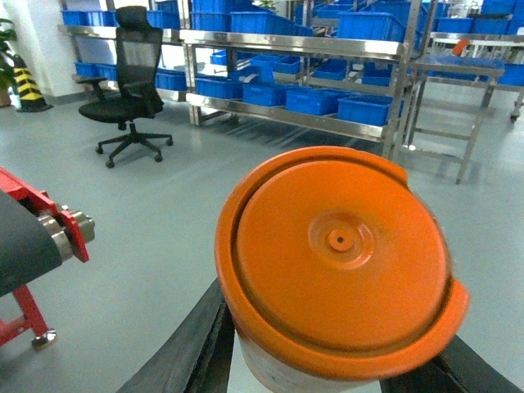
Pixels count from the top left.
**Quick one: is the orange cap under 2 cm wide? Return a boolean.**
false

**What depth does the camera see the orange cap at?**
6.4 cm

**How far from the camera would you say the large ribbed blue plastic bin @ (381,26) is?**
202.5 cm

